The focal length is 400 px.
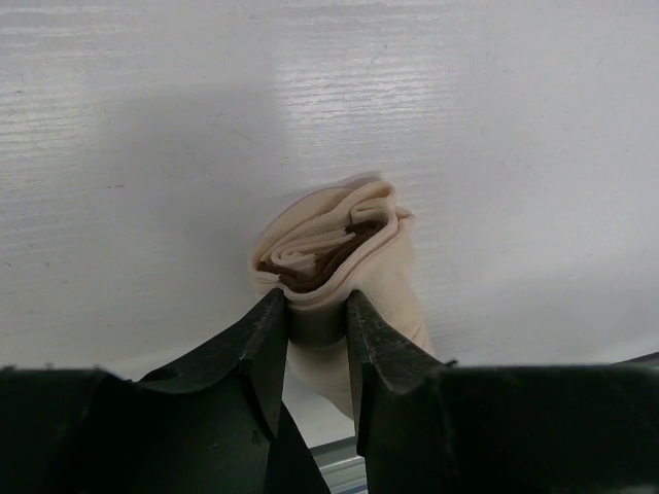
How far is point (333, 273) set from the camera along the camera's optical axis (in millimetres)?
152

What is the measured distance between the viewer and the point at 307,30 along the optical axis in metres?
0.111

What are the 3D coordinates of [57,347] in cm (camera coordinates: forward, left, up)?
(15.7, 10.8, -3.7)

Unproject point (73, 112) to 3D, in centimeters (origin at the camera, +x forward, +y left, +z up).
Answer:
(10.7, 7.0, 3.8)

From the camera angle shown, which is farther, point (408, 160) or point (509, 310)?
point (509, 310)

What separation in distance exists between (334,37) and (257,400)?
0.099 metres

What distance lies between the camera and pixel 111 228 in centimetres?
13.2

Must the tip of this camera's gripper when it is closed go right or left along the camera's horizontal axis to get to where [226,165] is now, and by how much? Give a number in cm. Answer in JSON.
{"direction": "left", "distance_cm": 2.8}

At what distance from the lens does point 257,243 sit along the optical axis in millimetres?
151

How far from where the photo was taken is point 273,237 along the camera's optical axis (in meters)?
0.150

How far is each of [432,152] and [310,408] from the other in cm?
16.8

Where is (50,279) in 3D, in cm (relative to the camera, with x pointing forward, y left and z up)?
(13.7, 9.7, -0.9)

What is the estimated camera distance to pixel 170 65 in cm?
10.7

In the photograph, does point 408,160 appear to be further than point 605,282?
No

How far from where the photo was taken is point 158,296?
15.6cm

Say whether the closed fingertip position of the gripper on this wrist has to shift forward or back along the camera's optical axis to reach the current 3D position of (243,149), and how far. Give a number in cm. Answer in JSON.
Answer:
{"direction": "back", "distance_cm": 2.2}

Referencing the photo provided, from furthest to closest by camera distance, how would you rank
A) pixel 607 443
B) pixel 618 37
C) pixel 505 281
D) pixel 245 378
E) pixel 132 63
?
pixel 505 281
pixel 618 37
pixel 132 63
pixel 245 378
pixel 607 443

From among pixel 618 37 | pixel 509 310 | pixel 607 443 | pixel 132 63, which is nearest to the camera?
pixel 607 443

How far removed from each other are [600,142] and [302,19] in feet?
0.455

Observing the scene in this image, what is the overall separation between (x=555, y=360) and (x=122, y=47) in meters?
0.330

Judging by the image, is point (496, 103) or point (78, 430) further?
point (496, 103)

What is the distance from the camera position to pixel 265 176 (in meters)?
0.136

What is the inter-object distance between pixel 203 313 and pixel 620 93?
19.0 cm

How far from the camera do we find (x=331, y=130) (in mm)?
132

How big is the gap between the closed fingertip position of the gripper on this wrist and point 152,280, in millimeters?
62

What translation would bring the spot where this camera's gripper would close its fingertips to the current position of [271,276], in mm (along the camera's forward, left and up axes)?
(3, 17, 7)
